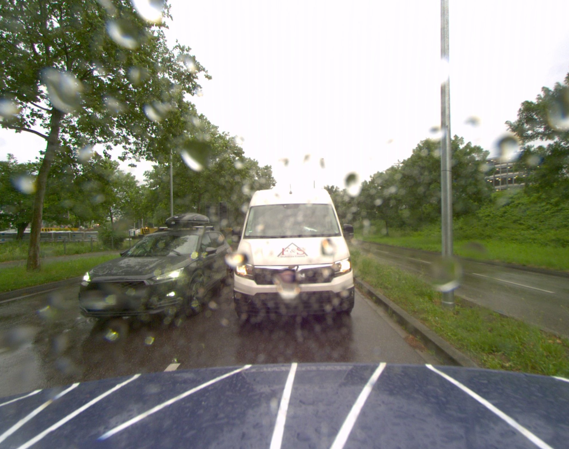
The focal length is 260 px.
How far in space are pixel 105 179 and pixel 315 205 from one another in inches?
519

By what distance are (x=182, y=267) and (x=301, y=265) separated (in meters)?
2.33

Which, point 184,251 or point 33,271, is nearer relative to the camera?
point 184,251

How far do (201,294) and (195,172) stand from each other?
24.6 metres

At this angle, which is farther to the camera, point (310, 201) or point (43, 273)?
point (43, 273)

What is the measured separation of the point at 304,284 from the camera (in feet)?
12.4

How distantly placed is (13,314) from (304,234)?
6.66m

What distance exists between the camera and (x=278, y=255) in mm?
4190

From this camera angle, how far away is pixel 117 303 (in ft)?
13.5

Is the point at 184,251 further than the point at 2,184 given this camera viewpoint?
No

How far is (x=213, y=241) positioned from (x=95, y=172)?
10909mm

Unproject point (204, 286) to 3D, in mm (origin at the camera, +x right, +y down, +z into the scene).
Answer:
(-1694, 1334, 5582)

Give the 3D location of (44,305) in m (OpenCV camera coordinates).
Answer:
(-5.97, 2.02, 6.68)

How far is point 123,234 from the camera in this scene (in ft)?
86.8

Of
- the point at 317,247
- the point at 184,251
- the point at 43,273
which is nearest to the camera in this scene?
the point at 317,247

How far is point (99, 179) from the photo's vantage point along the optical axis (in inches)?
542

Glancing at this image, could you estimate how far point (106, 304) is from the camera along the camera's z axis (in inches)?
167

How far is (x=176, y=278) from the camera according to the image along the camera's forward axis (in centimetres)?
453

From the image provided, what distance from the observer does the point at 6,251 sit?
17517 mm

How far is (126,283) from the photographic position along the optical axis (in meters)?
4.19

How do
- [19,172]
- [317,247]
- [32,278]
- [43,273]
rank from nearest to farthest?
[317,247] < [32,278] < [43,273] < [19,172]

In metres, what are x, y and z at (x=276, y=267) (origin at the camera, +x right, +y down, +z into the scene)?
(-0.12, 0.64, 3.88)

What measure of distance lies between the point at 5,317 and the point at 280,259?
6.35 metres
